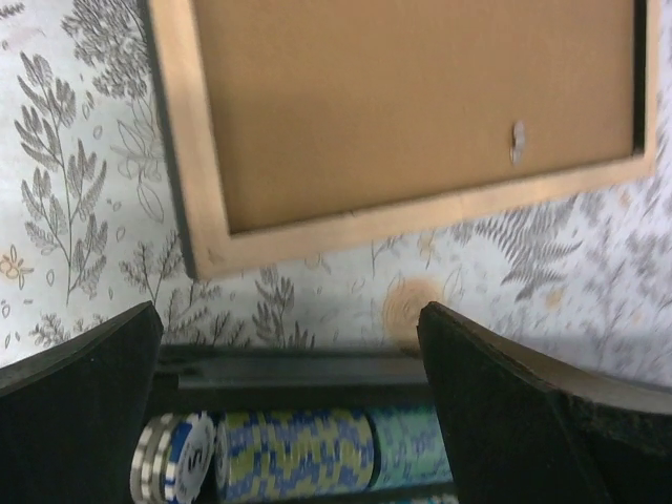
fingertip advance needed to reach the brown backing board @ (373, 91): 14.0cm
required lateral move for the brown backing board @ (373, 91): right
